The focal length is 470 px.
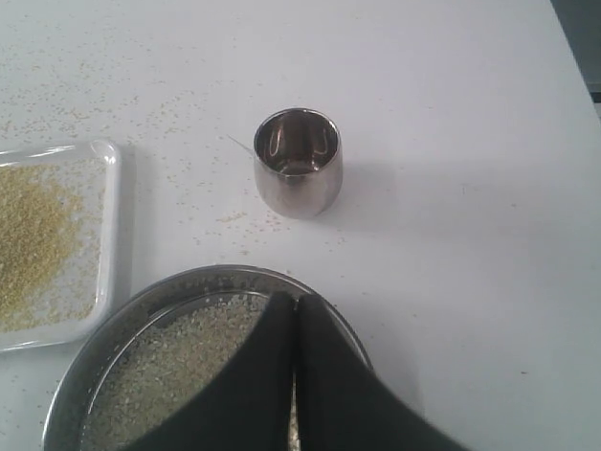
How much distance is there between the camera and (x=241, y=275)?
360 mm

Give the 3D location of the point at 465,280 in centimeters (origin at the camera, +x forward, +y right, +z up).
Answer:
(38.1, 13.2, -4.3)

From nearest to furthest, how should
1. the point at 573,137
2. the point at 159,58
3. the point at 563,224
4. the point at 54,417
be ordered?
the point at 54,417, the point at 563,224, the point at 573,137, the point at 159,58

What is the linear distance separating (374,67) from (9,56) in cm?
41.9

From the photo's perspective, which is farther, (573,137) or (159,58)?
(159,58)

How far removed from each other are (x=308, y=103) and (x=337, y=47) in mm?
88

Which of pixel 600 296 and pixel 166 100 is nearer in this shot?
pixel 600 296

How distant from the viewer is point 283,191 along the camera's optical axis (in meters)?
0.368

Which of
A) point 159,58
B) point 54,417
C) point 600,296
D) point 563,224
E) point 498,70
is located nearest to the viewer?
point 54,417

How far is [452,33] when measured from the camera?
0.519 metres

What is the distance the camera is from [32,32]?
1.842 ft

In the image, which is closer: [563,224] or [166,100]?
[563,224]

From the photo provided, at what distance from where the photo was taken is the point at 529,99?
467 millimetres

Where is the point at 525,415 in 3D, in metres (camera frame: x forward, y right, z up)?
(0.333, 0.154, -0.130)

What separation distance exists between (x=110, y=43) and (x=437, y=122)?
0.381 metres

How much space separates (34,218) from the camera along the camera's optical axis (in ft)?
1.407

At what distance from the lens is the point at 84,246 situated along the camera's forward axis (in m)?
0.414

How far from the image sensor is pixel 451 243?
39.7cm

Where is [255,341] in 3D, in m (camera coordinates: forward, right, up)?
(0.091, -0.009, -0.022)

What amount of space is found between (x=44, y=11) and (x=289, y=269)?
0.469 m

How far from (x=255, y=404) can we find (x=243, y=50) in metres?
0.510

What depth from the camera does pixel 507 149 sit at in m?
0.440

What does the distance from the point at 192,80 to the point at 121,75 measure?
83mm
